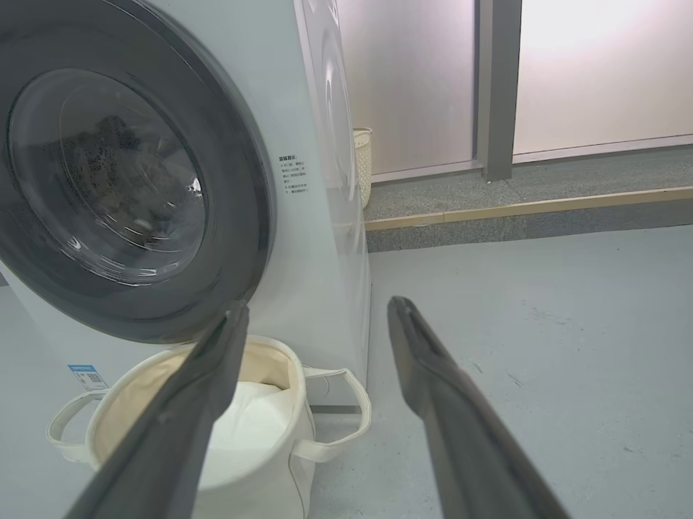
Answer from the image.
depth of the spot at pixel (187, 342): 56.0 cm
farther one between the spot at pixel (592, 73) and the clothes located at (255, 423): The spot at pixel (592, 73)
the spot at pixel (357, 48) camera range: 115.7 cm
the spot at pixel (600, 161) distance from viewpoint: 126.1 cm
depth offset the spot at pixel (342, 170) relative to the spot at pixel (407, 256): -56.7 cm
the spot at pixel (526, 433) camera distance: 59.1 cm
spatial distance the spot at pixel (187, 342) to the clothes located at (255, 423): 17.0 cm
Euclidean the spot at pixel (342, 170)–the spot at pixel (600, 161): 110.9 cm
